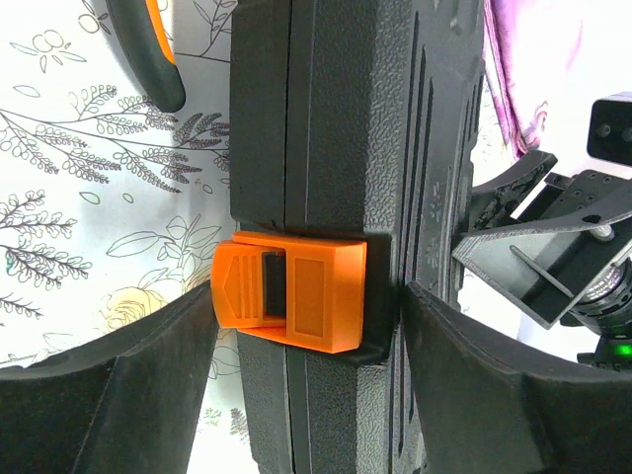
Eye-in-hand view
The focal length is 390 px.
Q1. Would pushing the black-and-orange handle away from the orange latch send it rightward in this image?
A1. no

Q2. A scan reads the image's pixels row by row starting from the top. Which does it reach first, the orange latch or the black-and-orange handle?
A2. the black-and-orange handle

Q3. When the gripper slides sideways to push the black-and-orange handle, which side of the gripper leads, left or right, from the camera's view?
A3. left

